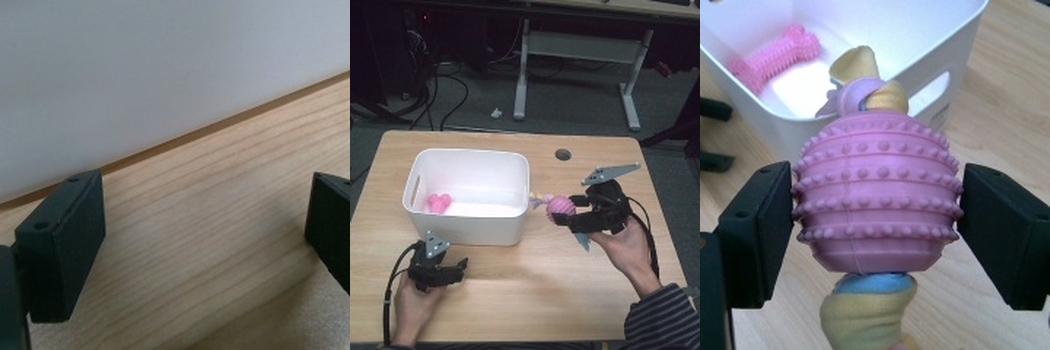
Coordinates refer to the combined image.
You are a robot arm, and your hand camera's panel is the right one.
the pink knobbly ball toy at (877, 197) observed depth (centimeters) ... 8
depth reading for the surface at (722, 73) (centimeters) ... 21
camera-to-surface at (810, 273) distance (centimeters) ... 28
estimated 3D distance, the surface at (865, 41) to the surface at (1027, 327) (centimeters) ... 33
